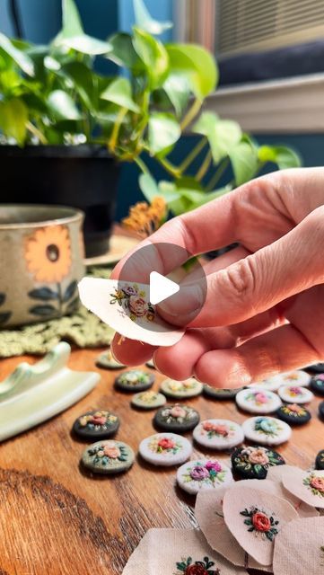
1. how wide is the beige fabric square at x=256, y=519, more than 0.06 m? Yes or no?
No.
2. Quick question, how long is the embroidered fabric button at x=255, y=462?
Approx. 0.019 m.
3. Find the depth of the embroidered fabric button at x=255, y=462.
Approx. 0.293 m.
